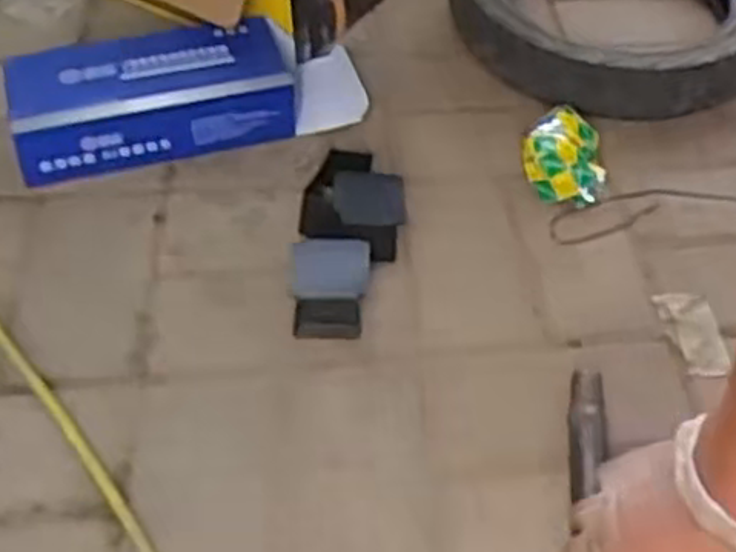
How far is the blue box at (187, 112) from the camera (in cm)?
93.1
